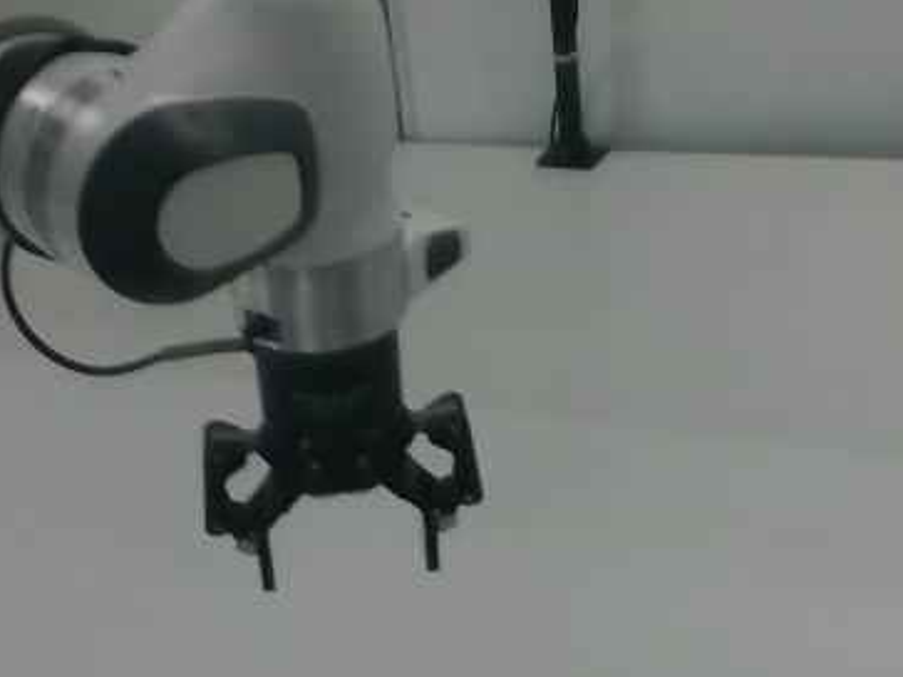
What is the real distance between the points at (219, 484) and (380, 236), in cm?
17.2
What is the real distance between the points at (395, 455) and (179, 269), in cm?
21.0
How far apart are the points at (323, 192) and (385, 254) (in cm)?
5.1
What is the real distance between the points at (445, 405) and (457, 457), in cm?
2.9
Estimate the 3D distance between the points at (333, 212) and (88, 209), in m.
0.124
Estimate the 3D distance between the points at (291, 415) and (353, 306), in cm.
7.4
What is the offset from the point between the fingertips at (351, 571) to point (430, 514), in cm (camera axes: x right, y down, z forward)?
4.4, -3.3, -3.2
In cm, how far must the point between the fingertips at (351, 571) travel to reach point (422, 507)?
6.5
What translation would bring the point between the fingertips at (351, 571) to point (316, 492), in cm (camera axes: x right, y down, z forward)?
-1.8, -4.6, -4.7
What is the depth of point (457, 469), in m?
0.807
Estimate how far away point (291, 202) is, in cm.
64.5
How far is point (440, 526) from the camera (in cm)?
83.4
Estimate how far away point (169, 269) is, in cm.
62.4
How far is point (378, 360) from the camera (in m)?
0.745
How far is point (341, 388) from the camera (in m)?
0.742
